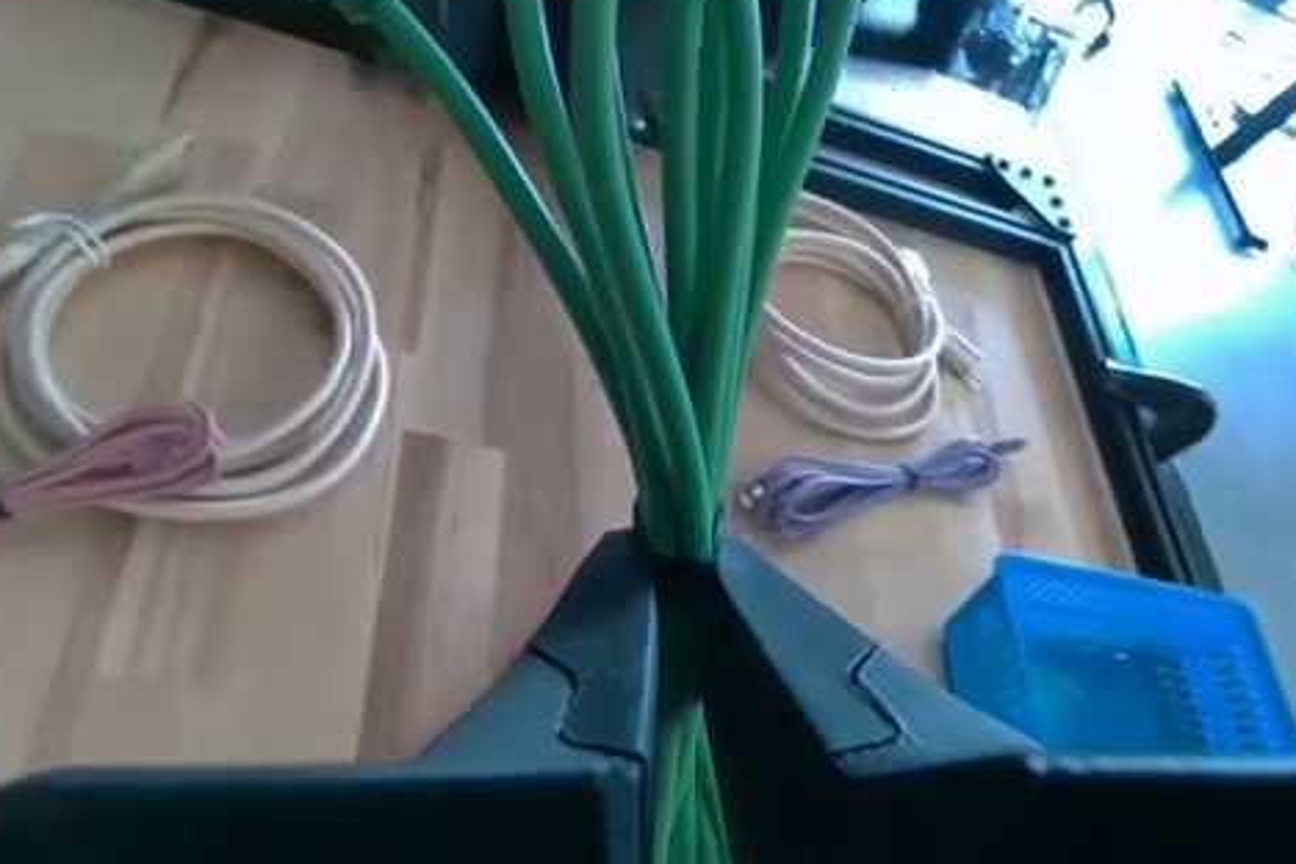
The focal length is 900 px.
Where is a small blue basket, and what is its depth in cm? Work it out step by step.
Position in the image: (1114, 660)
Edges: (944, 634), (1287, 700)
Apparent size = sqrt((1287 - 944)**2 + (700 - 634)**2) = 349 px
True size ~ 15.4 cm
Distance = focal length * true size / apparent size = 900 * 15.4 / 349 = 39.7 cm
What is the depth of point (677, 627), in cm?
9.4
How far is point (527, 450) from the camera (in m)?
0.391
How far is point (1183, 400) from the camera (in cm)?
53.9
